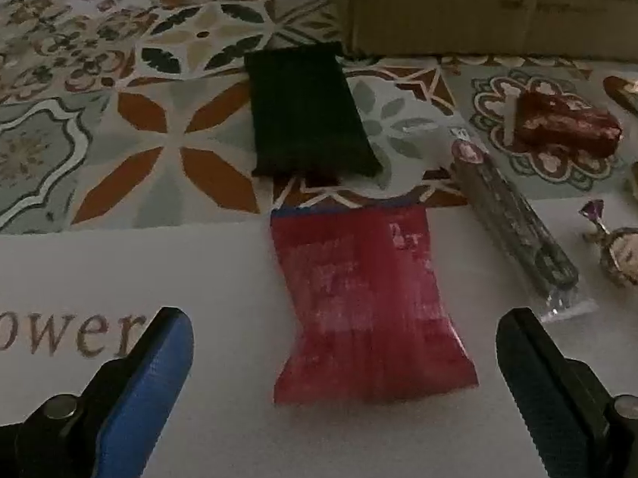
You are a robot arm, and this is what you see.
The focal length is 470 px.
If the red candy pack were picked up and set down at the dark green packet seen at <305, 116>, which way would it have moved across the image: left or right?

Left

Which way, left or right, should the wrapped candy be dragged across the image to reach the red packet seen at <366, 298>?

Left

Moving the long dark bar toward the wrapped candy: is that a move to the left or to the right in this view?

Right

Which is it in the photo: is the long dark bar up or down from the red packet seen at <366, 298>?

Up

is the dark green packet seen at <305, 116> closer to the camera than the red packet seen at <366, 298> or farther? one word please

Farther

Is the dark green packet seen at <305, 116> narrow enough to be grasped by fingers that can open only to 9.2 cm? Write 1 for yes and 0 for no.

1

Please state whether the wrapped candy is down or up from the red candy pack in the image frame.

Down

